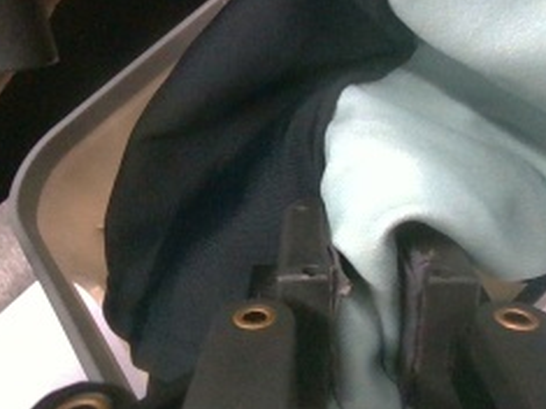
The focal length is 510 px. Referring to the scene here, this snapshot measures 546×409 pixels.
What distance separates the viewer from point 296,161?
12.9 cm

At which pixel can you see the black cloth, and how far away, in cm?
(212, 156), 13.9 cm

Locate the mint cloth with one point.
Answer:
[537,75]

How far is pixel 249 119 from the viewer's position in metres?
0.136

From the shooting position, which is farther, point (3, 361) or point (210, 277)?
point (3, 361)

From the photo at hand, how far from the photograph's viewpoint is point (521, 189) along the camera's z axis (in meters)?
0.098

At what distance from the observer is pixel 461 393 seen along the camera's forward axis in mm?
75

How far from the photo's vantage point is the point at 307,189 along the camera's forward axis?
12.7 centimetres

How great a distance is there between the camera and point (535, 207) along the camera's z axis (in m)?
0.100

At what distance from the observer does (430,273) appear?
0.078 m

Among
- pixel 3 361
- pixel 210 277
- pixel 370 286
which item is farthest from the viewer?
pixel 3 361

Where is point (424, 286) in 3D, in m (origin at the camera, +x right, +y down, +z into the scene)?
(0.024, 0.013, 0.077)

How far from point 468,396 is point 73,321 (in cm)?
14.1

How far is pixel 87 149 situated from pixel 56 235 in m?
0.043

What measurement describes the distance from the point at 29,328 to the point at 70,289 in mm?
129

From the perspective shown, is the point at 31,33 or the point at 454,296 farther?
the point at 31,33

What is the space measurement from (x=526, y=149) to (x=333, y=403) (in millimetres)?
65

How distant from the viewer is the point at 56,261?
0.673ft

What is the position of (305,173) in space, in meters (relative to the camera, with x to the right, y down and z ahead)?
(0.008, -0.008, 0.127)
